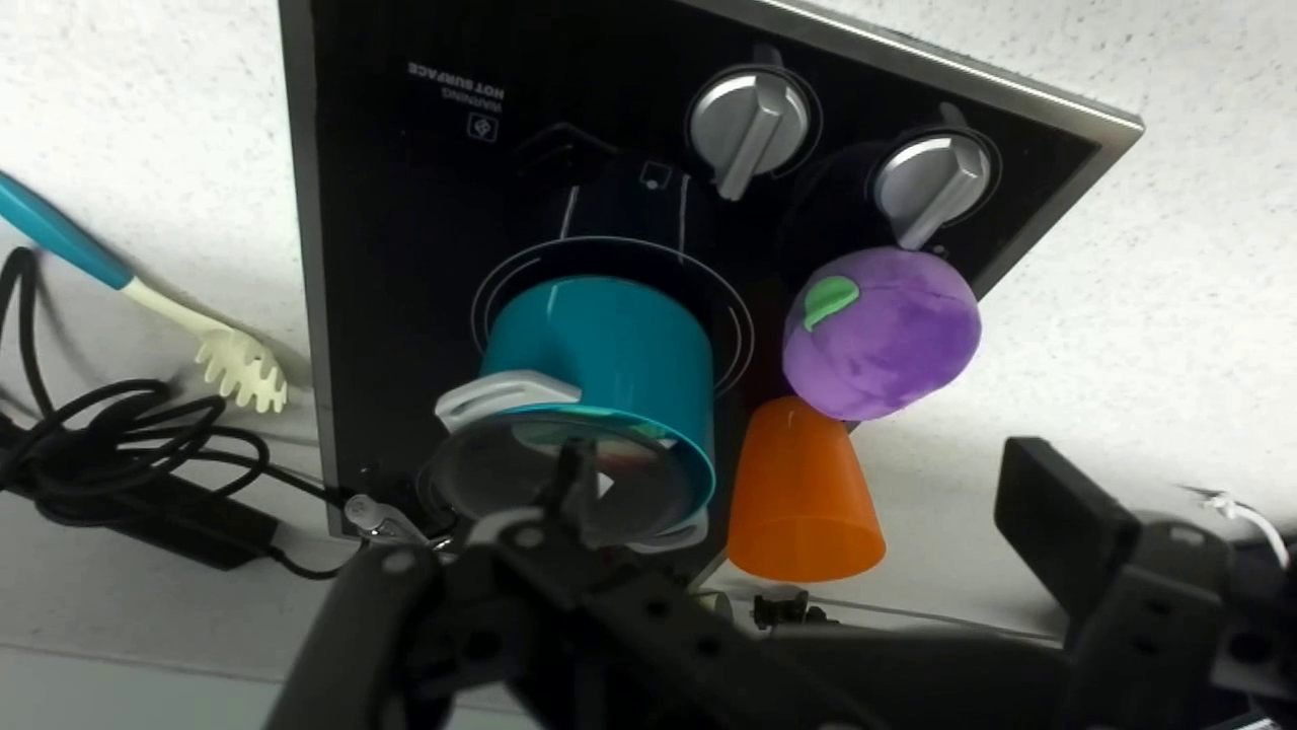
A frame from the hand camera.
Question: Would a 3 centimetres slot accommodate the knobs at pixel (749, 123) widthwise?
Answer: no

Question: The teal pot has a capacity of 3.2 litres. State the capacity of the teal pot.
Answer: 3.2 litres

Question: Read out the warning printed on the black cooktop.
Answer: Warning hot surface

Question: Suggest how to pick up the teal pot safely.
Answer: Grip it by its side handles

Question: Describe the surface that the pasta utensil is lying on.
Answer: A white, lightly speckled countertop

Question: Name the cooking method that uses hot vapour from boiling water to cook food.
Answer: Steaming

